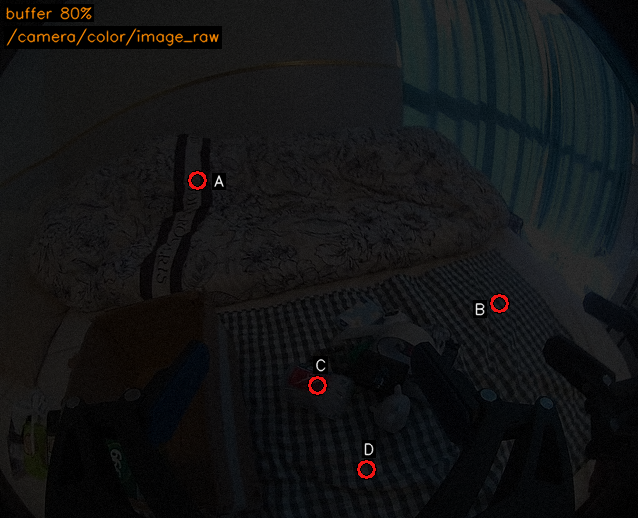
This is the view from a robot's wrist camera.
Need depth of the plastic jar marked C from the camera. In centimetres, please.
Approximately 28.9 cm.
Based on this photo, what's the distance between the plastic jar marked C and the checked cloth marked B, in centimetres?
Roughly 41.3 cm in a straight line.
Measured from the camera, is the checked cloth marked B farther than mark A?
No.
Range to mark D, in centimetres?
Approximately 23.2 cm.
